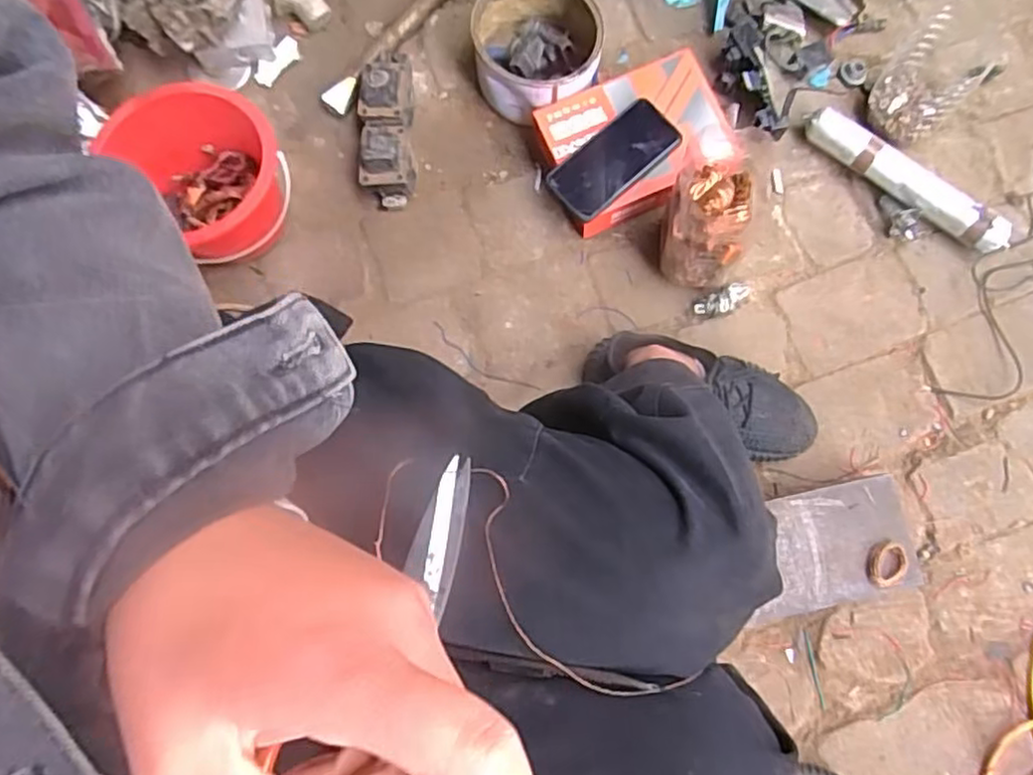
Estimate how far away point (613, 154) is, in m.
0.78
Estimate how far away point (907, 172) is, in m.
0.81
